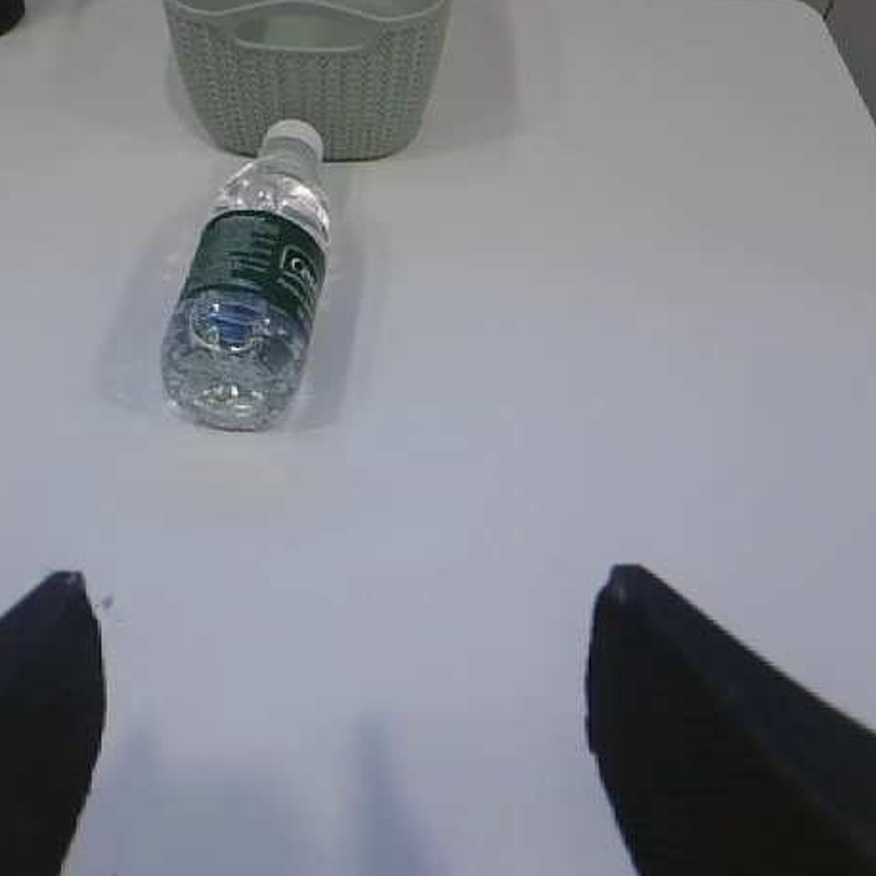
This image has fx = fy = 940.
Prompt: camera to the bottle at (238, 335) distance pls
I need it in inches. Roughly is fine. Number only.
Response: 15

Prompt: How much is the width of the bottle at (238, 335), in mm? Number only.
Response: 57

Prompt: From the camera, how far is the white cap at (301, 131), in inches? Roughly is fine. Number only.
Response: 19

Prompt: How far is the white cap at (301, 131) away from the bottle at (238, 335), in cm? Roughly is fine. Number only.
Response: 16

